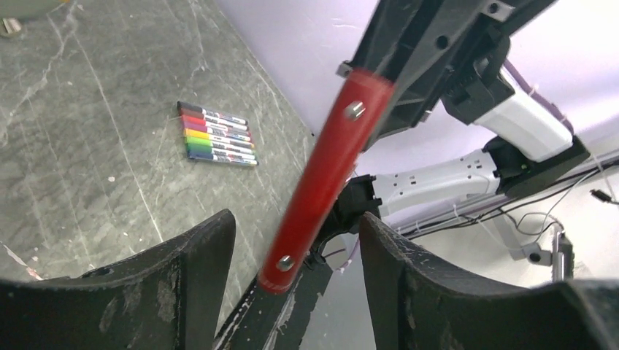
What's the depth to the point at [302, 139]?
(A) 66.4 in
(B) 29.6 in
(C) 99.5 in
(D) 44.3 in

(B)

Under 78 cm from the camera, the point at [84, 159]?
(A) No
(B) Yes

(B)

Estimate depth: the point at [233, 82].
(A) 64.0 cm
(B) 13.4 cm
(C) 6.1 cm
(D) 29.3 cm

(A)

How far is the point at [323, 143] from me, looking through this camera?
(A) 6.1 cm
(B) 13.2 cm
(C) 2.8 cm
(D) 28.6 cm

(B)

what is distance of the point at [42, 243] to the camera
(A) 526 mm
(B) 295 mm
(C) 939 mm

(B)

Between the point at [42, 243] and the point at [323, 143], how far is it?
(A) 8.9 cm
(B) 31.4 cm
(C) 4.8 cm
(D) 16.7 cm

(B)

